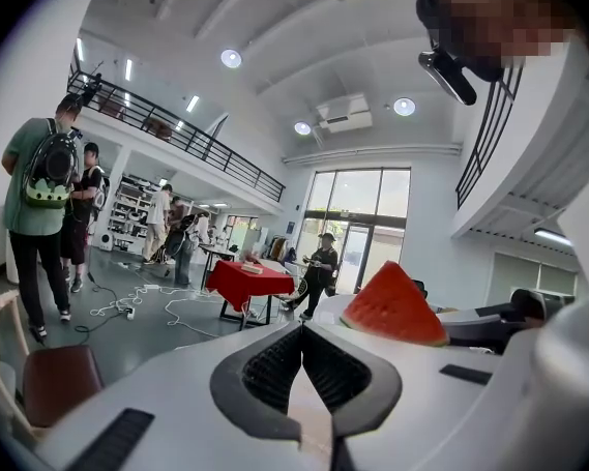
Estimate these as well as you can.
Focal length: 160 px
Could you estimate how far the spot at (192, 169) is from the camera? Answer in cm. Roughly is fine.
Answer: approximately 360 centimeters
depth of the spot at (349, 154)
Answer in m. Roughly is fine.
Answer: approximately 4.74 meters
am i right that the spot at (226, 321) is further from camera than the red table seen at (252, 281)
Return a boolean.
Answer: true
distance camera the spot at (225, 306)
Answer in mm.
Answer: approximately 1806 millimeters
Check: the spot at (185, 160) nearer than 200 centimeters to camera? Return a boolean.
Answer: false
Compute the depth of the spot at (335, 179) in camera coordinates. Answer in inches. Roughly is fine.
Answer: approximately 215 inches
